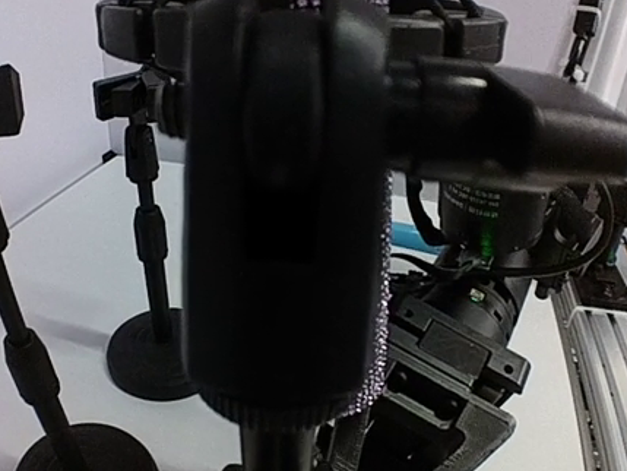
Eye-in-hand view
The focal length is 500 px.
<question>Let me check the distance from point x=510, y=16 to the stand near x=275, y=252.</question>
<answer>730 mm</answer>
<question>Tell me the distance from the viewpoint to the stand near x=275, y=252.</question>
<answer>48 mm</answer>
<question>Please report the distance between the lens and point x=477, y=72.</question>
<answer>48 mm</answer>
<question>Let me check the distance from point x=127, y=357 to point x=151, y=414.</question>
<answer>59 mm</answer>
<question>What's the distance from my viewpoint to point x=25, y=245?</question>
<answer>570 mm</answer>
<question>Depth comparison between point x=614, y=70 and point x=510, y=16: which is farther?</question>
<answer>point x=510, y=16</answer>
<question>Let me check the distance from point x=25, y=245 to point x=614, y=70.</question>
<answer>652 mm</answer>
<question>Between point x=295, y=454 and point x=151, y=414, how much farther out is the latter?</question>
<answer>303 mm</answer>
